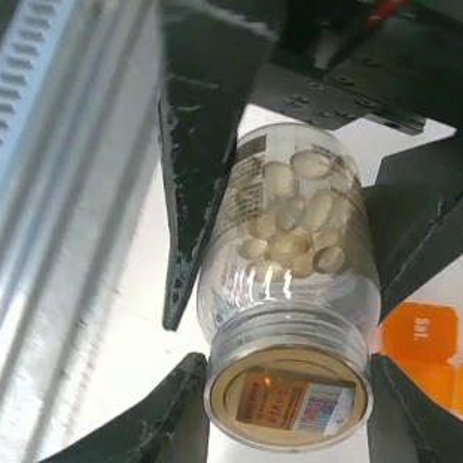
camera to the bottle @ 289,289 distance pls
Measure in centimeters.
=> About 14.0cm from the camera.
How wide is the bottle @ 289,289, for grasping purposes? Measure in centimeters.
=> Something like 4.8cm.
